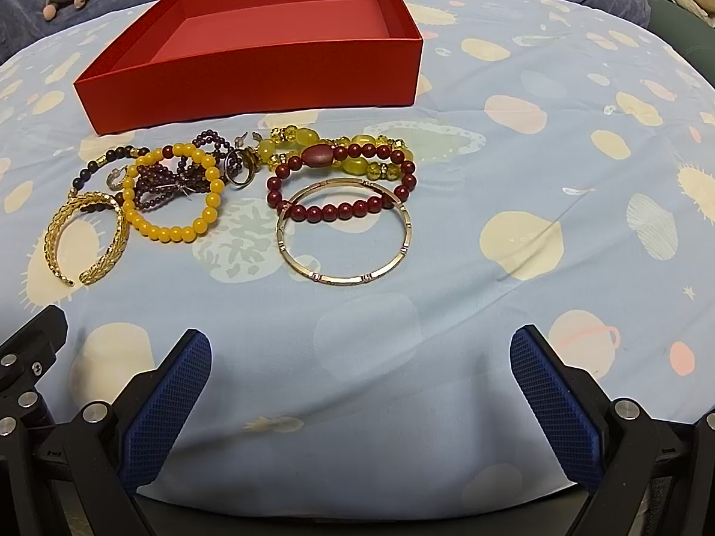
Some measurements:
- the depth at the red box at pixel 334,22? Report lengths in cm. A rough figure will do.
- 33 cm
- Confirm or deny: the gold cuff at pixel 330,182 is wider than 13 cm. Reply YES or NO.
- NO
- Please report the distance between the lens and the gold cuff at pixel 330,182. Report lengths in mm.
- 191 mm
